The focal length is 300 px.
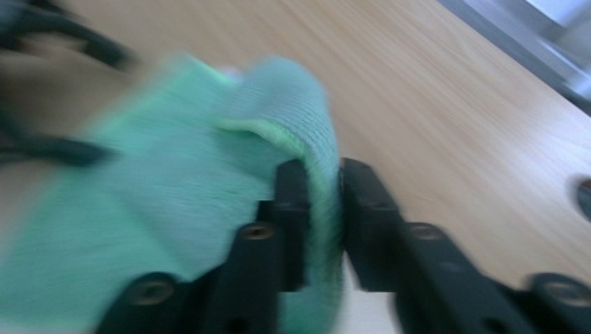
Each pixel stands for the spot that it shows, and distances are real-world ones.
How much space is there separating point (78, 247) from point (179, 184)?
0.256 feet

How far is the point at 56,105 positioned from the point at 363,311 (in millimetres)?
297

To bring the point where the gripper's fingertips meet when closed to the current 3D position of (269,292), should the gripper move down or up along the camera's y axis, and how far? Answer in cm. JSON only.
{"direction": "down", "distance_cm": 1.6}

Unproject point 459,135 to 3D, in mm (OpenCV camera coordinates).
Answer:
(152, -29, 280)

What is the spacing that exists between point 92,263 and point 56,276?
22 millimetres

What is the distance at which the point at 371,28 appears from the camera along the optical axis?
336 millimetres

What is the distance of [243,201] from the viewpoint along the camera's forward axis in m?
0.232

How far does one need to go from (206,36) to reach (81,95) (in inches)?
5.04

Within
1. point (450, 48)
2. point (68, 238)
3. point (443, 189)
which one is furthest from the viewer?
point (450, 48)

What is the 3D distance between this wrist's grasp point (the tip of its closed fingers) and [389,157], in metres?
0.168

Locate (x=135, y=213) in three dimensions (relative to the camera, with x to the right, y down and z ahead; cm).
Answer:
(-11.7, 3.5, 22.1)

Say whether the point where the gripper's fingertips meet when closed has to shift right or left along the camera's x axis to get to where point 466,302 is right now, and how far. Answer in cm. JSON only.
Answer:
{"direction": "right", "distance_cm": 2.0}

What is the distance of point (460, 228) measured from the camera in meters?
0.239

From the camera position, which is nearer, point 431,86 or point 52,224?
point 52,224

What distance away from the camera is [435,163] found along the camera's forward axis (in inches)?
10.39

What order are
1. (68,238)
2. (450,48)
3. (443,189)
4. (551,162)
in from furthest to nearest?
(450,48) > (551,162) > (443,189) > (68,238)

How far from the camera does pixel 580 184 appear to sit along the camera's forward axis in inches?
10.53

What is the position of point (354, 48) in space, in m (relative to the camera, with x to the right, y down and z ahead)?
(0.063, -0.126, 0.320)

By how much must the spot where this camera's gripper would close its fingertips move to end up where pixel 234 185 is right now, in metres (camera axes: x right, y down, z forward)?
(-0.056, 0.008, 0.125)

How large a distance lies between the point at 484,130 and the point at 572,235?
0.110m

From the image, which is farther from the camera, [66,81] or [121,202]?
[66,81]

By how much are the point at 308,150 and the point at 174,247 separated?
0.151 m

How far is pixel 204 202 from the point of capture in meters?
0.229

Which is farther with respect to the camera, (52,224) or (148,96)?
(148,96)

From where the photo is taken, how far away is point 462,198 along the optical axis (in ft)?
0.824

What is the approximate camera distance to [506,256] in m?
0.232

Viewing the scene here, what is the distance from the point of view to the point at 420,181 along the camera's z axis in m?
0.255
